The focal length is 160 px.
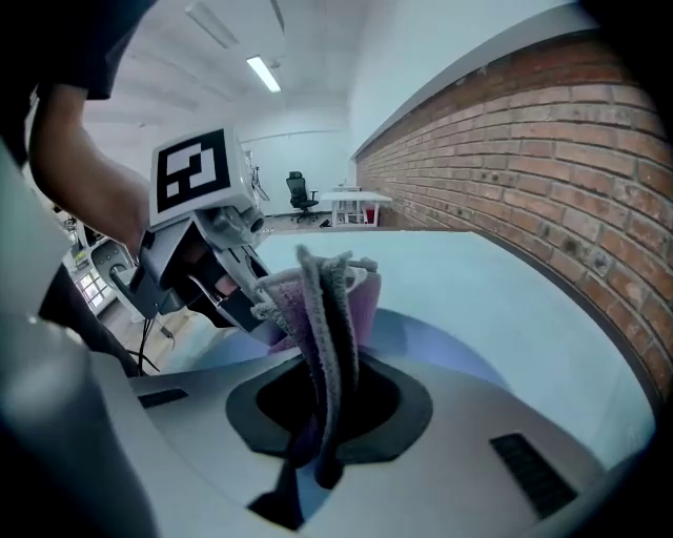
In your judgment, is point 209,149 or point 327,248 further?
point 327,248

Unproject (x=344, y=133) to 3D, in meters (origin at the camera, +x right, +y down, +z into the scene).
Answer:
(0.162, -2.877, 2.837)

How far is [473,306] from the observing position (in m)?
0.176

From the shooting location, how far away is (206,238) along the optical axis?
0.247 feet

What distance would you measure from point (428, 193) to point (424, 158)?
245mm

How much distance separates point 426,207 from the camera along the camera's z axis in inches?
34.77

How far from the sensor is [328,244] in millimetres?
370

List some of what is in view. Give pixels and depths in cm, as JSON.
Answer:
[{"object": "plate", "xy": [447, 352], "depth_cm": 10.4}]

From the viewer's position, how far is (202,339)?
0.131m

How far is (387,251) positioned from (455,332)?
212 millimetres

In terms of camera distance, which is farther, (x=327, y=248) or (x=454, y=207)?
(x=454, y=207)

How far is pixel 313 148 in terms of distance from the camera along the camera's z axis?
2987 mm

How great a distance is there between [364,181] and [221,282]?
295.5 centimetres

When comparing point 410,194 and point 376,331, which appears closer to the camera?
point 376,331

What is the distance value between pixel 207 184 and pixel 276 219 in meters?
3.912

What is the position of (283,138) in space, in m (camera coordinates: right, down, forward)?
(-1.176, -2.834, 2.827)

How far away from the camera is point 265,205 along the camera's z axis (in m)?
3.549

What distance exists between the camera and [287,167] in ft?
10.382
